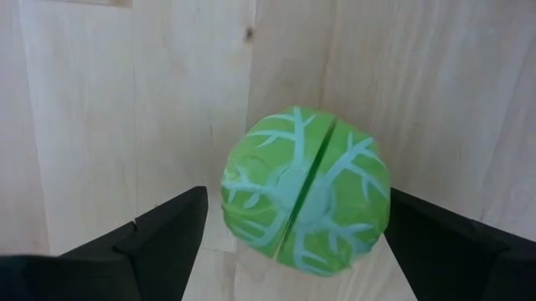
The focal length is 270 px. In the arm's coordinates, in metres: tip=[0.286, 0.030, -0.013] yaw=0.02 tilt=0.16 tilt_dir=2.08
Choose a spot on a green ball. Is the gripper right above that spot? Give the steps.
Green ball: at (306, 178)
Spot straight below the gripper: (295, 200)
Offset right in the image: about 0.001 m
Offset up in the image: about 0.022 m
Image right, in the arm's axes = (cos(yaw), sin(yaw)) = (cos(0.02), sin(0.02)) = (1.000, 0.020)
Image up, in the arm's axes = (-sin(yaw), cos(yaw)) = (-0.020, 1.000)
Move = offset right * image right + offset up * image up = 0.001 * (1.000, 0.020) + 0.022 * (-0.020, 1.000) = (0.001, 0.022) m
Target = tip + move = (0.286, 0.030) + (0.001, 0.022) = (0.287, 0.052) m
Length of the move = sqrt(0.001^2 + 0.022^2) = 0.022 m
Lined up (within 0.02 m)? 0.022 >= 0.02, so no
